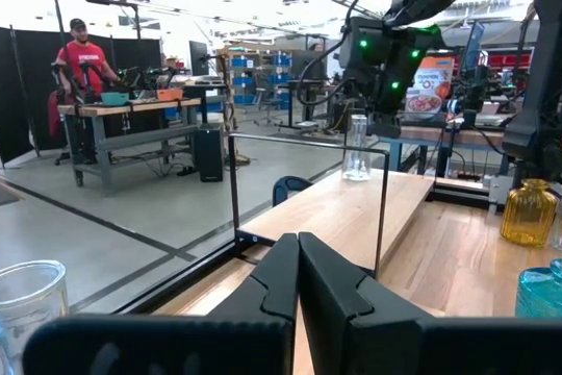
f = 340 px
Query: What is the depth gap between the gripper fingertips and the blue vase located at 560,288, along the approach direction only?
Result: About 0.143 m
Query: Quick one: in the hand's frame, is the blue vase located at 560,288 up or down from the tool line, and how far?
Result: Down 0.120 m
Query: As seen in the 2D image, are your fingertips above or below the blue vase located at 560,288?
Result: Above
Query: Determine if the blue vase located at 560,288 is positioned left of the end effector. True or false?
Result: False
